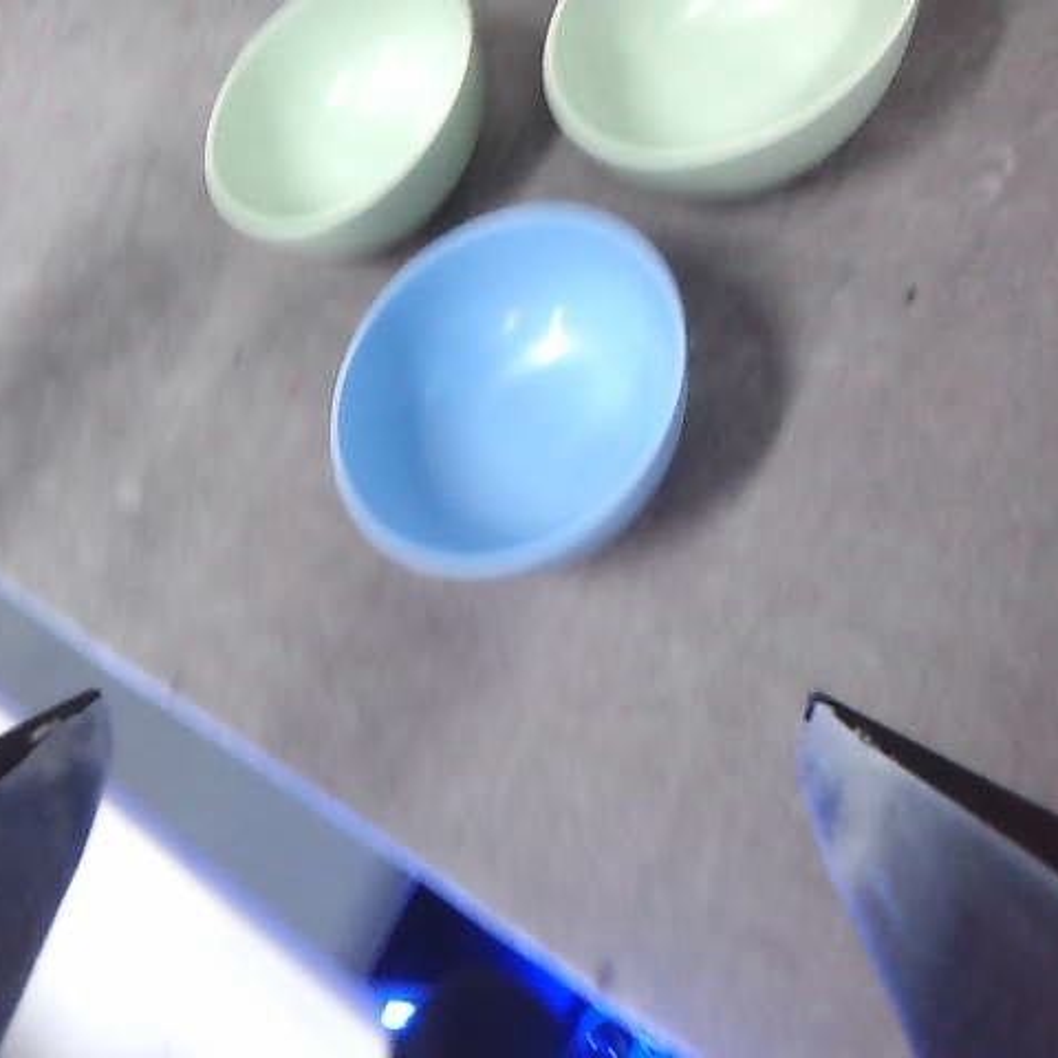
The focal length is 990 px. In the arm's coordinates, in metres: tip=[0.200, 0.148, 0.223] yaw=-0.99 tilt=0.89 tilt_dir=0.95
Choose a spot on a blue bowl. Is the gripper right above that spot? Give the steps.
Blue bowl: at (514, 380)
Spot straight below the gripper: (735, 883)
Gap right in the image ~ -0.064 m
Gap up in the image ~ 0.194 m
Image right, in the arm's axes = (cos(yaw), sin(yaw)) = (cos(-0.99), sin(-0.99)) = (0.549, -0.836)
Image up, in the arm's axes = (-sin(yaw), cos(yaw)) = (0.836, 0.549)
Move = gap right * image right + gap up * image up = -0.064 * (0.549, -0.836) + 0.194 * (0.836, 0.549) = (0.127, 0.160) m
Goal = tip + move = (0.200, 0.148) + (0.127, 0.160) = (0.327, 0.308) m
Length of the move = sqrt(0.127**2 + 0.160**2) = 0.204 m
Lined up (within 0.02 m)? 0.204 >= 0.02, so no
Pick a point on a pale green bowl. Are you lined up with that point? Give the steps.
Pale green bowl: at (347, 111)
Spot straight below the gripper: (735, 883)
Gap right in the image ~ -0.142 m
Gap up in the image ~ 0.359 m
Image right, in the arm's axes = (cos(yaw), sin(yaw)) = (cos(-0.99), sin(-0.99)) = (0.549, -0.836)
Image up, in the arm's axes = (-sin(yaw), cos(yaw)) = (0.836, 0.549)
Move = gap right * image right + gap up * image up = -0.142 * (0.549, -0.836) + 0.359 * (0.836, 0.549) = (0.222, 0.316) m
Goal = tip + move = (0.200, 0.148) + (0.222, 0.316) = (0.422, 0.464) m
Length of the move = sqrt(0.222**2 + 0.316**2) = 0.386 m
Lined up (within 0.02 m)? 0.386 >= 0.02, so no
